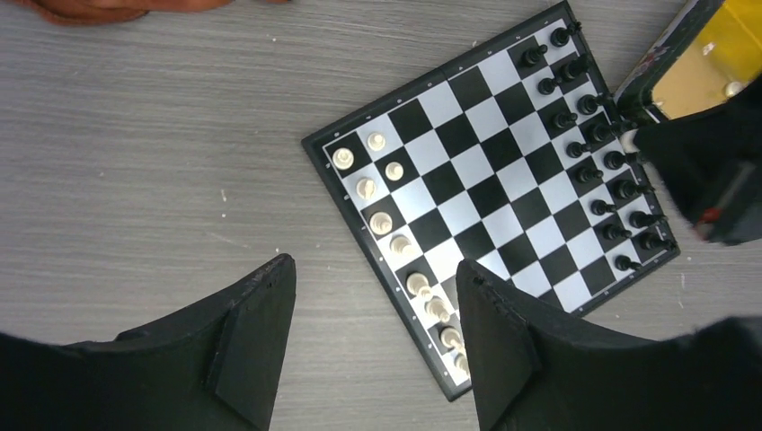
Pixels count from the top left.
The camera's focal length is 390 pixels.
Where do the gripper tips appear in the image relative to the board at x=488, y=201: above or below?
In the image, the gripper tips are below the board at x=488, y=201.
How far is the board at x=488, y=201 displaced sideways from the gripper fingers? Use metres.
The side-to-side move that centers the gripper on the board at x=488, y=201 is 0.103 metres to the right.
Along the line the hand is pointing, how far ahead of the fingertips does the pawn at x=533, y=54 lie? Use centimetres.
The along-axis distance from the fingertips to the pawn at x=533, y=54 works out to 25.7 centimetres.
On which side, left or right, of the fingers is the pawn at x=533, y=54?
With respect to the fingers, the pawn at x=533, y=54 is located on the right.
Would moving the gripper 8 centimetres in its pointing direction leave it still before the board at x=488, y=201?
Yes
